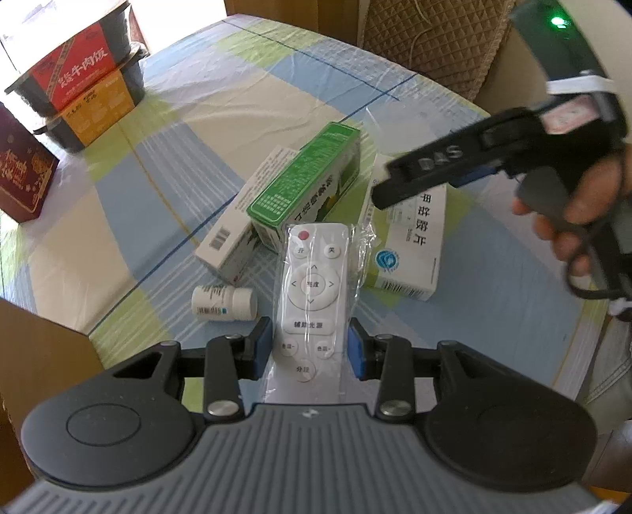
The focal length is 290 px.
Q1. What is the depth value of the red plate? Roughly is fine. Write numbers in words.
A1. red plate not visible

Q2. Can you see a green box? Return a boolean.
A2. true

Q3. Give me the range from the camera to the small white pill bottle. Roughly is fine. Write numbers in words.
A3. two hundred five millimetres

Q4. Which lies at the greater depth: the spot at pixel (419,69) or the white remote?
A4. the spot at pixel (419,69)

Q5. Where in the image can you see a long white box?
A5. (233,233)

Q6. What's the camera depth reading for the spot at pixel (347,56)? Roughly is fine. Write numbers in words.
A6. three hundred eighty millimetres

